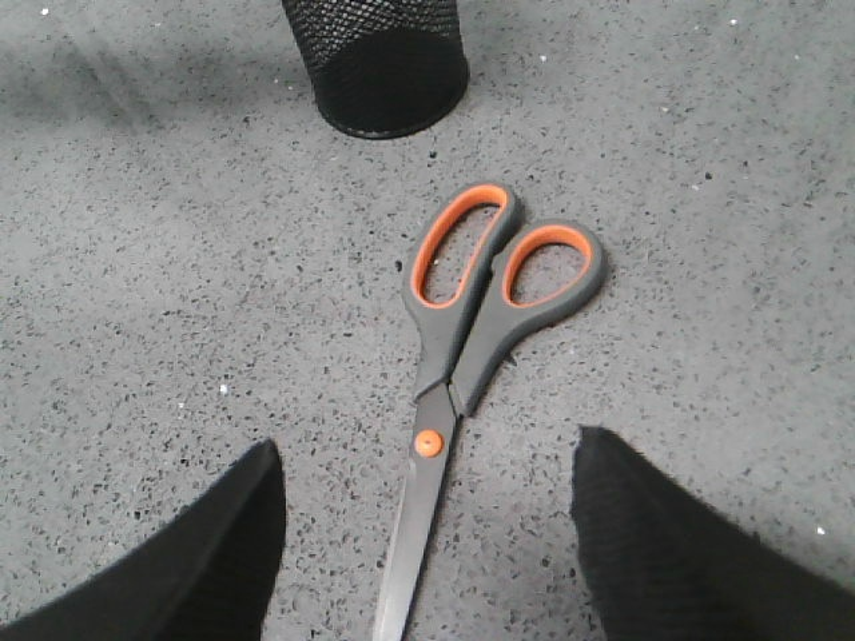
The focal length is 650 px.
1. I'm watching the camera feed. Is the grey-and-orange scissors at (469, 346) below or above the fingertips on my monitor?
above
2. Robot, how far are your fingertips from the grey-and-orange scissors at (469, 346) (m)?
0.135 meters
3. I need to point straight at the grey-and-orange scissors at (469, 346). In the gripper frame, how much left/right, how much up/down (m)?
0.015 meters right / 0.031 meters down
